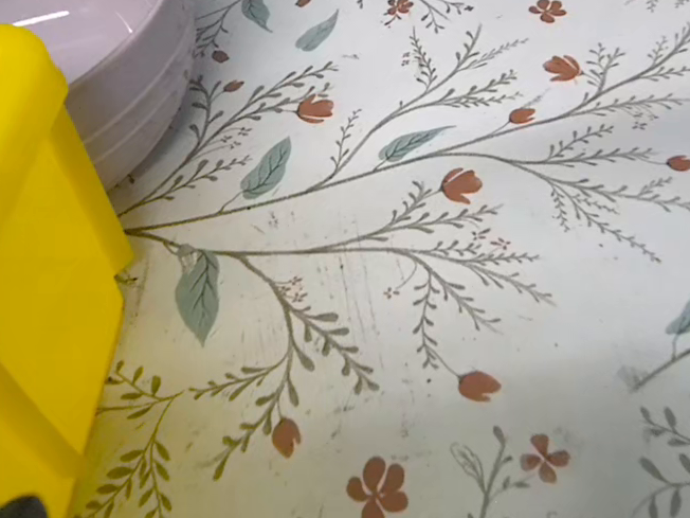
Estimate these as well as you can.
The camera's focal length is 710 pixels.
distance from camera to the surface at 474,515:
19.6 cm
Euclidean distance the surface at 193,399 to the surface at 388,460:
6.3 cm
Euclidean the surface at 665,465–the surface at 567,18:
18.9 cm
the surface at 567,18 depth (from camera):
30.4 cm
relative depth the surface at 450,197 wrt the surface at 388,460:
4.9 cm
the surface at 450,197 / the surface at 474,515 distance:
10.3 cm
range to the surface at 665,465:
19.3 cm
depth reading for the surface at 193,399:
23.0 cm
